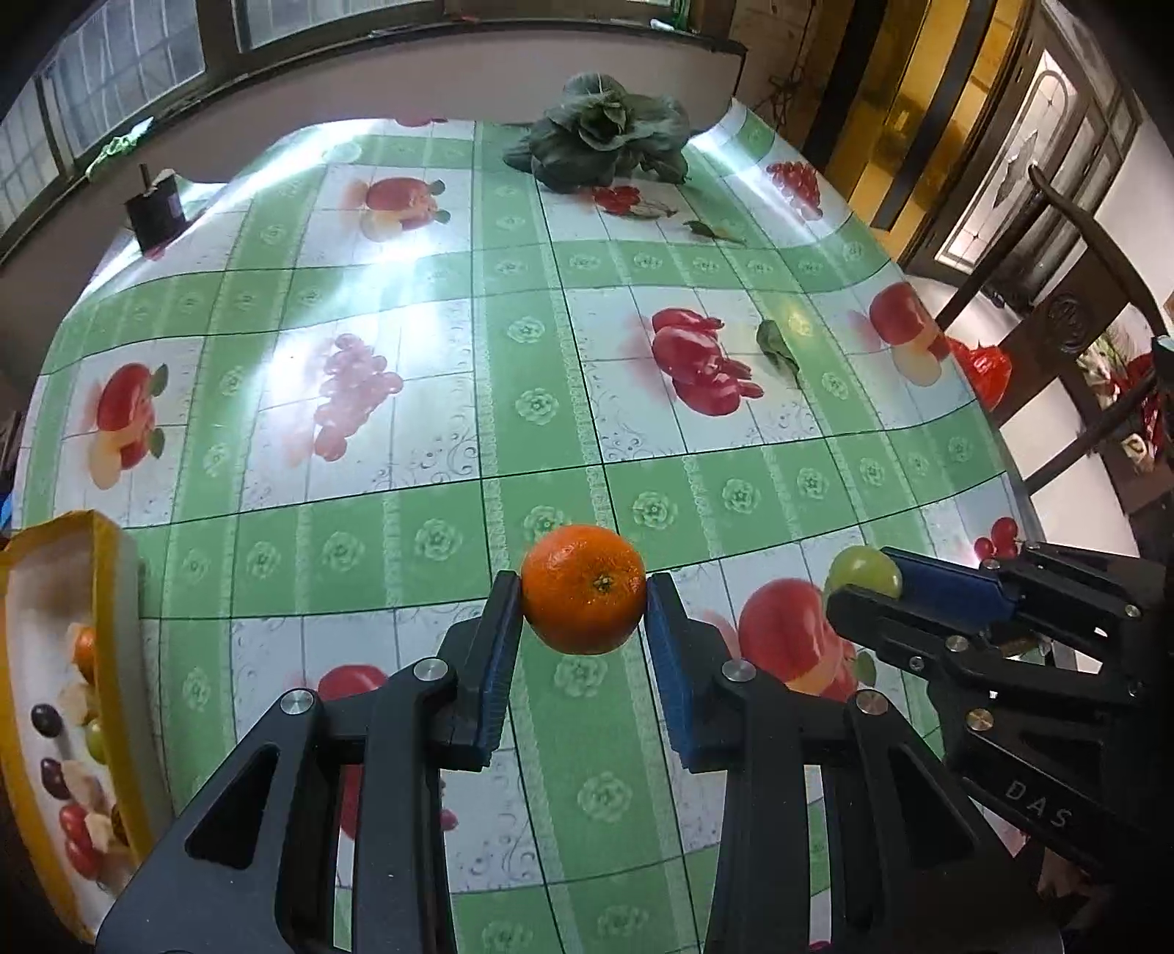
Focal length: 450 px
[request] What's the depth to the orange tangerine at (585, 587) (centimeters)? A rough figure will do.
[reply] Approx. 11 cm
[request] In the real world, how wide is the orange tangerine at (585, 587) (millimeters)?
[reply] Approx. 32 mm
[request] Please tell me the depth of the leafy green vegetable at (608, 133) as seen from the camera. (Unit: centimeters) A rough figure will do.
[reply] Approx. 32 cm
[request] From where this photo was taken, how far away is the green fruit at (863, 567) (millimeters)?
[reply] Approx. 124 mm
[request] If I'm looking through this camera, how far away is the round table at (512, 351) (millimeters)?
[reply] Approx. 257 mm
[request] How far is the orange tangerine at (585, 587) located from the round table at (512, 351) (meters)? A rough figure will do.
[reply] Approx. 0.18 m
